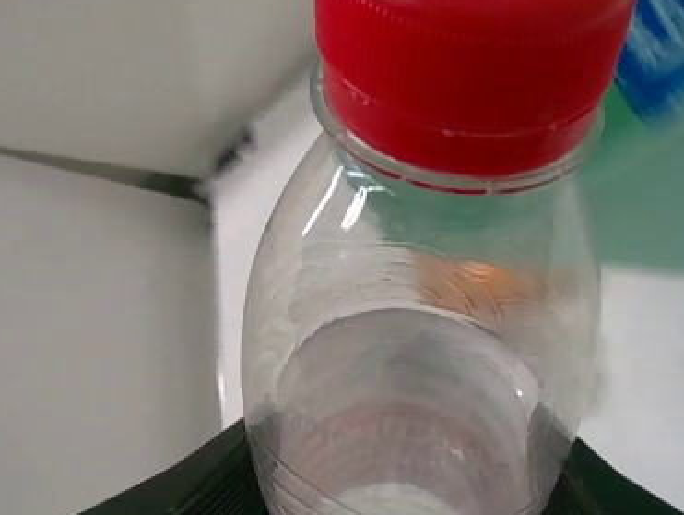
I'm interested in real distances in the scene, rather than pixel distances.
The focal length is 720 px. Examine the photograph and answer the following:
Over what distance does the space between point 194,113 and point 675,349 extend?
0.686 metres

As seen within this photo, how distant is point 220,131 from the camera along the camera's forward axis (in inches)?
39.22

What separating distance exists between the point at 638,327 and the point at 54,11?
624 millimetres

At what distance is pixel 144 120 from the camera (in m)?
0.955

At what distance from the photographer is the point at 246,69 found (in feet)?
2.850

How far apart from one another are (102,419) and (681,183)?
766 mm

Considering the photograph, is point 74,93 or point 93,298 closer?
point 74,93

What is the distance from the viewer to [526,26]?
69 mm

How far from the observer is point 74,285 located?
0.978 meters

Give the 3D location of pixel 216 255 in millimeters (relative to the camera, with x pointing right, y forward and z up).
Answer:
(-167, 1012, 0)

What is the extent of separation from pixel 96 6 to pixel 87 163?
316mm

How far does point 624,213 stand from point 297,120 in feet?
1.621

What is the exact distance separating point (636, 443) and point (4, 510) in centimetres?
72.0

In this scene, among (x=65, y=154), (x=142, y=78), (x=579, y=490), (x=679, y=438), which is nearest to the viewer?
(x=579, y=490)

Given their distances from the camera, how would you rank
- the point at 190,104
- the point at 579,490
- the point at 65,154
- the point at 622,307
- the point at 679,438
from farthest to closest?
1. the point at 65,154
2. the point at 190,104
3. the point at 622,307
4. the point at 679,438
5. the point at 579,490

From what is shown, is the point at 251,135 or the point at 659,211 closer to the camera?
the point at 659,211

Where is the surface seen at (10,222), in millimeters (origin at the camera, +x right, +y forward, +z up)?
(-406, 957, 40)

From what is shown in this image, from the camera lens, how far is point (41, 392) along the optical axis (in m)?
0.912

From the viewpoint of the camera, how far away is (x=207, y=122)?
0.970 meters

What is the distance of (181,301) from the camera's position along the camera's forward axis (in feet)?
3.471

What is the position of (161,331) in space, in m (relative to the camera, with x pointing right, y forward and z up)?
(-0.245, 1.025, -0.104)

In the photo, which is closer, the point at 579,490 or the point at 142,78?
the point at 579,490

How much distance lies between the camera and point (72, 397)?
3.051 feet
